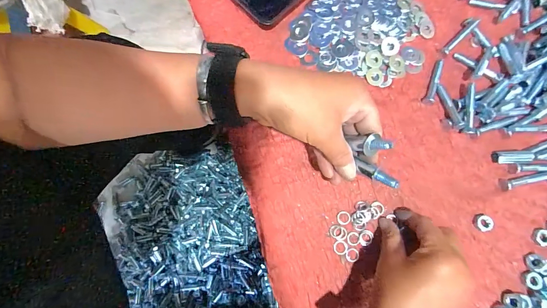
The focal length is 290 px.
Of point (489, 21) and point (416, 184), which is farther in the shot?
point (489, 21)

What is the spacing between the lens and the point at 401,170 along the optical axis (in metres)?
0.32

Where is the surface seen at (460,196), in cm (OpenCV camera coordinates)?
(20.7, 4.7, 32.2)

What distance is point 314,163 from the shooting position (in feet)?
1.05

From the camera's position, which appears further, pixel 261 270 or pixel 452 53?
pixel 261 270

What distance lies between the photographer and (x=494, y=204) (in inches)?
12.62

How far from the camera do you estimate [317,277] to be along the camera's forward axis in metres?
0.30

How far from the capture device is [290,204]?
1.025 ft

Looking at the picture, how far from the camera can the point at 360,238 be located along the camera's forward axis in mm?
308

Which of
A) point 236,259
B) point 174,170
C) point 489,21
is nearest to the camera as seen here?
point 489,21

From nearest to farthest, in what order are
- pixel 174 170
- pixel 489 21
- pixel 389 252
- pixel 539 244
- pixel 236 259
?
pixel 389 252
pixel 539 244
pixel 489 21
pixel 236 259
pixel 174 170

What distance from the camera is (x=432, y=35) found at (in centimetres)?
35.7

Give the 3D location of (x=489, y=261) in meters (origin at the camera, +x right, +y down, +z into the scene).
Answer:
(0.228, 0.114, 0.308)

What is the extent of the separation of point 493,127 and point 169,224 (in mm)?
624

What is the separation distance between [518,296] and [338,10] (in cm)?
36.6

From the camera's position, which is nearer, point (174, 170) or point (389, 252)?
point (389, 252)

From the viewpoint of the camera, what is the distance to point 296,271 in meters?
0.30

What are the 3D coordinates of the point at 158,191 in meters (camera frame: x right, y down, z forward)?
(-0.290, 0.094, 0.734)

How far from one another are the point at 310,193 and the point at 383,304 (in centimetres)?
12.0

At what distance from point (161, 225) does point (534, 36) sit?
73.7 centimetres

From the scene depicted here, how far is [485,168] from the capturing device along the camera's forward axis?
32.6 centimetres

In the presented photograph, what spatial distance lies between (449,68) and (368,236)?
0.22 m

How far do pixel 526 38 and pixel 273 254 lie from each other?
0.40 meters
